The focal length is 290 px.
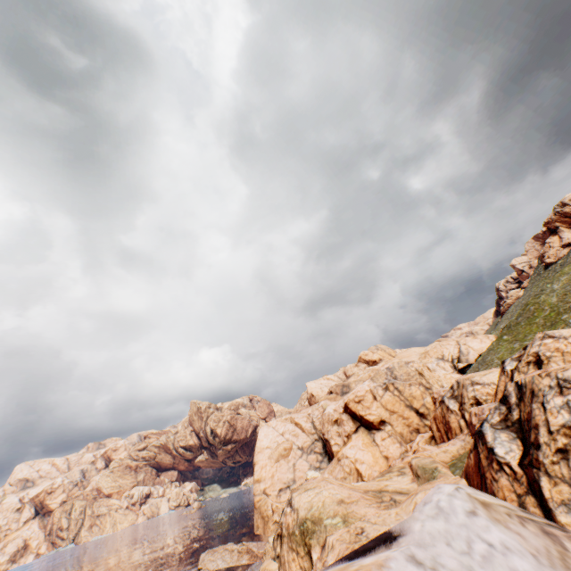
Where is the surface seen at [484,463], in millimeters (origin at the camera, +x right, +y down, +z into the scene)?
(11006, 9824, 15758)

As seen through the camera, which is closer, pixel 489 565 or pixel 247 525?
pixel 489 565

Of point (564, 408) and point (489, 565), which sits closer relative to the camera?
point (489, 565)

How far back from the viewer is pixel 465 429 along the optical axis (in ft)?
125

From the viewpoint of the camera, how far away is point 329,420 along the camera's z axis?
65062 millimetres

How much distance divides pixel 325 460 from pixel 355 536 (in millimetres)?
55143

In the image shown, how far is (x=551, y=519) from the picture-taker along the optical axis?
11.4 m

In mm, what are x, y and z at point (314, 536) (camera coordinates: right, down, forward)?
(2377, 20590, 23406)

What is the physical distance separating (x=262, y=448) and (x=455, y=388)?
47.8 meters

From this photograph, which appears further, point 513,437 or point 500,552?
point 513,437

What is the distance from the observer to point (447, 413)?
41.4 meters

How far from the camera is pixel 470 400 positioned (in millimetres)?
38406

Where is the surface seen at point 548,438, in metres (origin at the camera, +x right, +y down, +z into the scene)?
(11.50, 6.70, 12.49)

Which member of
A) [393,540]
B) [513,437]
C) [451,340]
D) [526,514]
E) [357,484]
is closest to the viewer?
[393,540]

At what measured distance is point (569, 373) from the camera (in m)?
13.2

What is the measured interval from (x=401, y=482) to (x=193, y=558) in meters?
47.0

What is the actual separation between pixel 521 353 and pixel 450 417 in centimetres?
1594

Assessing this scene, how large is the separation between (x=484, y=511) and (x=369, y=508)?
81.4ft

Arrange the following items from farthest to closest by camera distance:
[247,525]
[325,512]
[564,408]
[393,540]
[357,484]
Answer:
1. [247,525]
2. [357,484]
3. [325,512]
4. [564,408]
5. [393,540]

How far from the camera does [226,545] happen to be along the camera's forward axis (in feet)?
152

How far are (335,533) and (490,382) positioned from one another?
102ft

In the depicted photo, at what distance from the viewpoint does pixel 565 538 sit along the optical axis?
4.86m

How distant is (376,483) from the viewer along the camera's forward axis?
103ft
